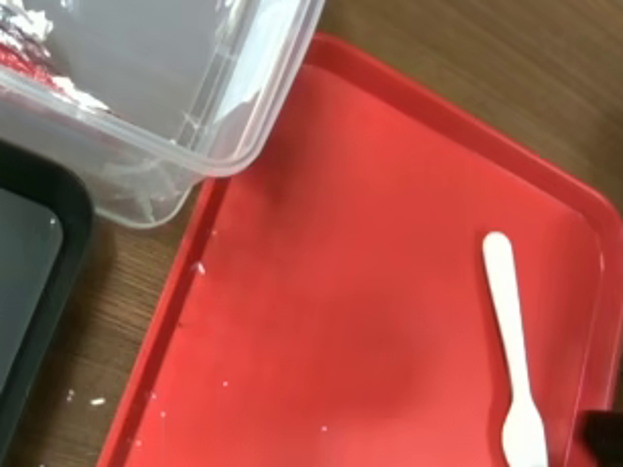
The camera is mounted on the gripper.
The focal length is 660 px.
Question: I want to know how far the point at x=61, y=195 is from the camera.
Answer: 11.8in from the camera.

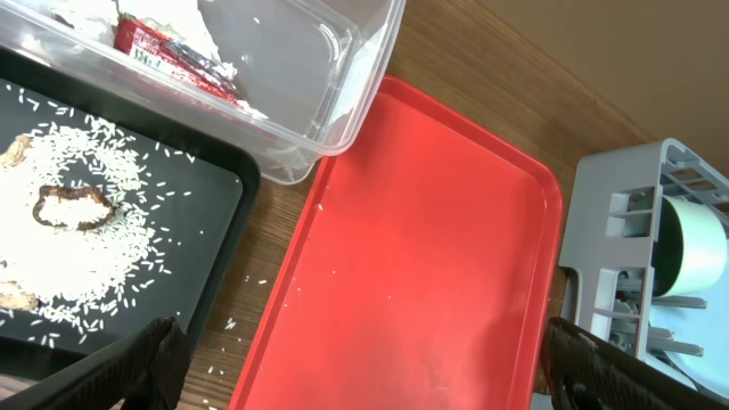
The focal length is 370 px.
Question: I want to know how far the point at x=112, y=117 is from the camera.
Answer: 11.1in from the camera.

